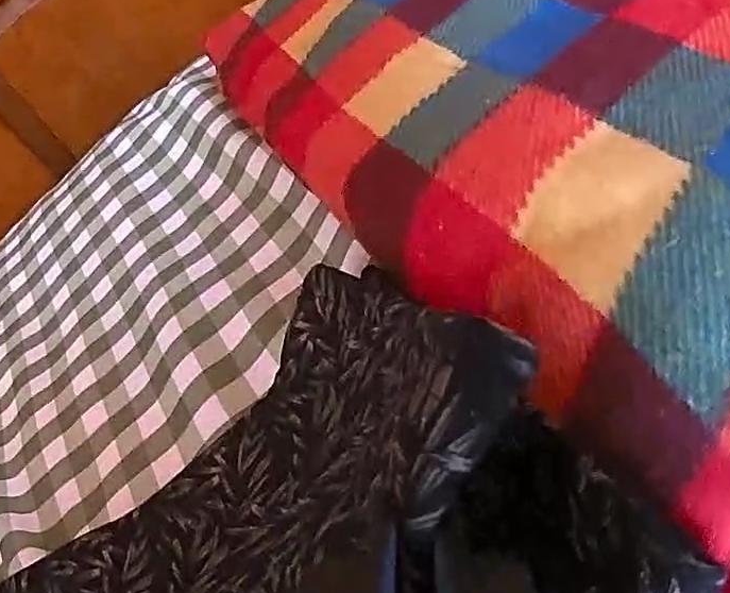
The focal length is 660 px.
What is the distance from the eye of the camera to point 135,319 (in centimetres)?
33.2

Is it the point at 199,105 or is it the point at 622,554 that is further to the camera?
the point at 199,105

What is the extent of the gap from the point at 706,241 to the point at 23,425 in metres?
0.34

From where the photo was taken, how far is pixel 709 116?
160 mm

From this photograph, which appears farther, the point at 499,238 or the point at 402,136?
the point at 402,136

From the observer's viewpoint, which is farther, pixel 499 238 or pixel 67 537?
pixel 67 537

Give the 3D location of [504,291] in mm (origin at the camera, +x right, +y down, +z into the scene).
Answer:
(37, -1, 174)

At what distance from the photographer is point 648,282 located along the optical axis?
145 millimetres

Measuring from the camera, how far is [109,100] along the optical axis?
0.52 m

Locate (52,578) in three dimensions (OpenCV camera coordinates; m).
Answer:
(-0.136, 0.117, 0.239)

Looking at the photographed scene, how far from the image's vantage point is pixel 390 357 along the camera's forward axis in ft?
0.67

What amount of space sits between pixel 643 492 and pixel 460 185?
10.3 centimetres

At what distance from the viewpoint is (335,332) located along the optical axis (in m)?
0.23

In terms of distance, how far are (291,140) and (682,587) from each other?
0.22 metres

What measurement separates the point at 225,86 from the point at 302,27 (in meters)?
0.07

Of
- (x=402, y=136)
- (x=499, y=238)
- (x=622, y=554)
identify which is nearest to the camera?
(x=622, y=554)

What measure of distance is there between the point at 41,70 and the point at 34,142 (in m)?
0.06

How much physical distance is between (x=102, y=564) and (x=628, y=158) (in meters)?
0.24

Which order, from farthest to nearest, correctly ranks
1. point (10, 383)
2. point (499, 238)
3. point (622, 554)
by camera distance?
point (10, 383) → point (499, 238) → point (622, 554)

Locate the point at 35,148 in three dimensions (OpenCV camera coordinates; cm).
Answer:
(-28.5, -13.2, 50.7)

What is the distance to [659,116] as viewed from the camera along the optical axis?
0.555 ft

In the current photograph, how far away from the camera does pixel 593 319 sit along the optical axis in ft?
0.50

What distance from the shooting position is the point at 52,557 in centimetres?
24.8
